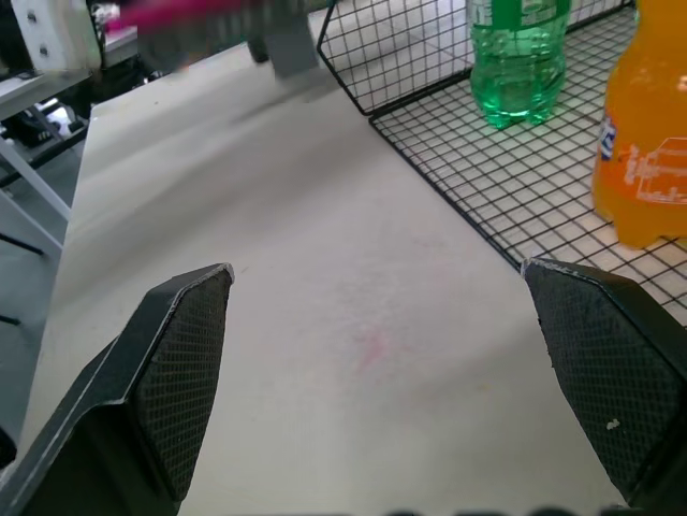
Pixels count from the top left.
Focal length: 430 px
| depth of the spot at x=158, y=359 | 64 mm. |
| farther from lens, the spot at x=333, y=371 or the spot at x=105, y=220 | The spot at x=105, y=220. |
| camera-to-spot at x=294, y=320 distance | 242 mm. |
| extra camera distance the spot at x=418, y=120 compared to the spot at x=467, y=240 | 106 mm. |
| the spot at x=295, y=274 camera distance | 267 mm. |
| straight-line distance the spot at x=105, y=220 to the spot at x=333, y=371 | 291 mm. |
